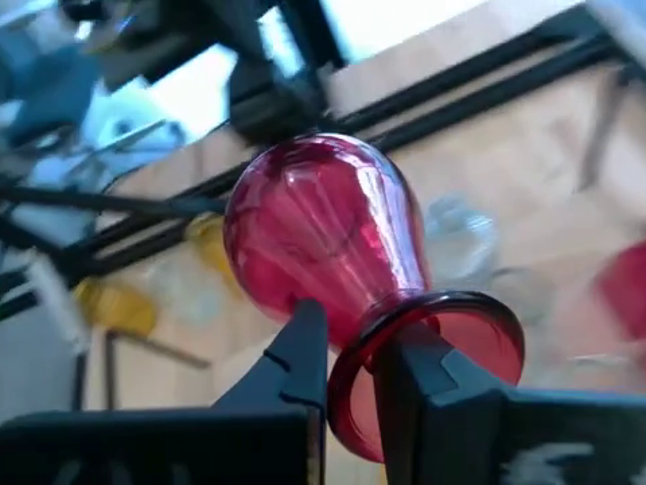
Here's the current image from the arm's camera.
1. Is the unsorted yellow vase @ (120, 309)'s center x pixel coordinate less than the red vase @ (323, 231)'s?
yes
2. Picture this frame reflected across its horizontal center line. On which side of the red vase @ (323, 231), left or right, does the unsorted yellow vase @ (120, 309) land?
left
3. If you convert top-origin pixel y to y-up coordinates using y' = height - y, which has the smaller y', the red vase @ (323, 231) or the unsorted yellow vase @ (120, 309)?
the unsorted yellow vase
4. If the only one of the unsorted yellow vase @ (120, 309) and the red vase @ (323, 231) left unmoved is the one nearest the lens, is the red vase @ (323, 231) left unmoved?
yes
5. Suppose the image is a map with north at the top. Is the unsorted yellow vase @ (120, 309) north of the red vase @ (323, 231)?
no
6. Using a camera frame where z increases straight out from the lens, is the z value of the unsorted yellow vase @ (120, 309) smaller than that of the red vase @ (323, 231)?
no
